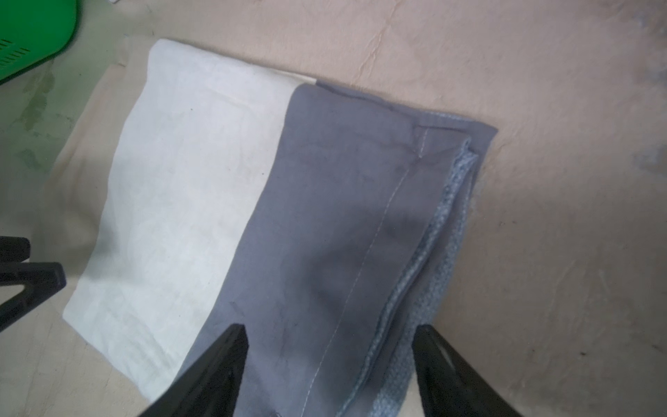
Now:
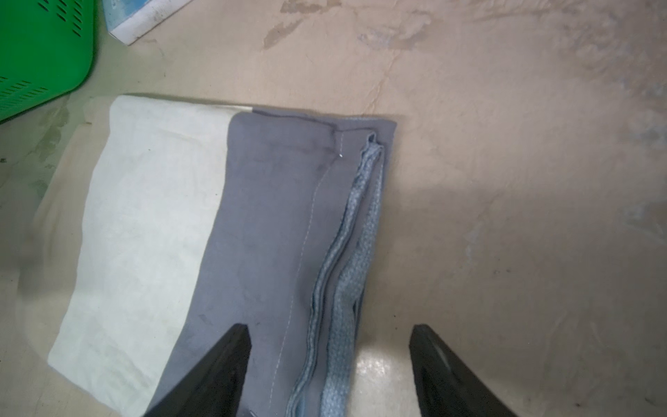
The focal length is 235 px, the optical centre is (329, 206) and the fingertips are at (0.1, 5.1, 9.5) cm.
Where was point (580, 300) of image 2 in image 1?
[589, 248]
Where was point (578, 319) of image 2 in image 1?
[586, 267]
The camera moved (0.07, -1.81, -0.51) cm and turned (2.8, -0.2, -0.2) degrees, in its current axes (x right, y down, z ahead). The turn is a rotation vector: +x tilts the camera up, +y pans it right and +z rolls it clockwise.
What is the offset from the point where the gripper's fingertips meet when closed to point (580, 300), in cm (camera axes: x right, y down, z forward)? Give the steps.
In image 1: (589, 248)
Lens distortion: small, but non-square pixels can throw off triangulation
Depth ≈ 11.5 cm
Right of the camera ≈ 12.4 cm
Down from the camera ≈ 4.3 cm
From the fingertips = (right, down, depth) - fingertips = (12.4, 4.3, 11.5) - (0.1, 5.1, 9.5) = (12.3, -0.8, 2.0) cm
Between the fingers? no
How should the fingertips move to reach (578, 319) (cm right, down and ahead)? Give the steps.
In image 1: (586, 267)
Lens distortion: small, but non-square pixels can throw off triangulation
Depth ≈ 11.4 cm
Right of the camera ≈ 12.2 cm
Down from the camera ≈ 5.1 cm
From the fingertips = (right, down, depth) - fingertips = (12.2, 5.1, 11.4) - (0.1, 5.1, 9.5) = (12.1, 0.0, 1.9) cm
Between the fingers? no
